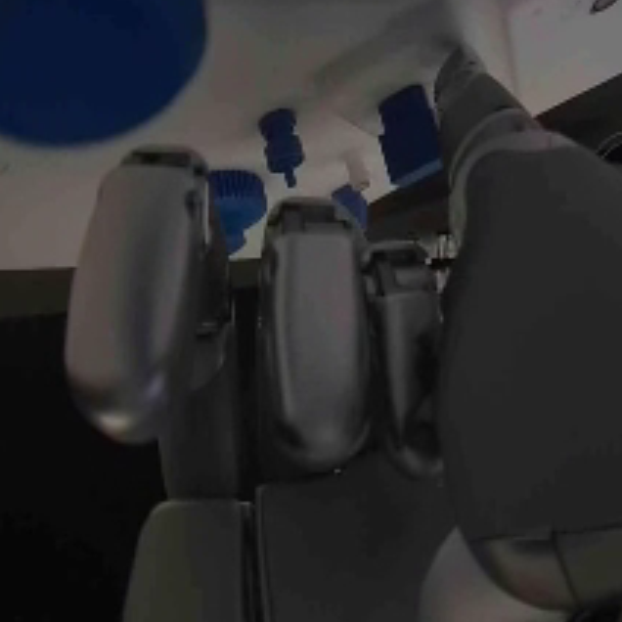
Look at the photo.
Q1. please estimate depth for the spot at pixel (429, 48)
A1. 11 centimetres

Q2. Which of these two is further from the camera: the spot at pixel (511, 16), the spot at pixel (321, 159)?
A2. The spot at pixel (321, 159)

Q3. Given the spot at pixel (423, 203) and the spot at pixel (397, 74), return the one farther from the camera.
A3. The spot at pixel (423, 203)

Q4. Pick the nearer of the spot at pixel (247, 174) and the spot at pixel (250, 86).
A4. The spot at pixel (250, 86)

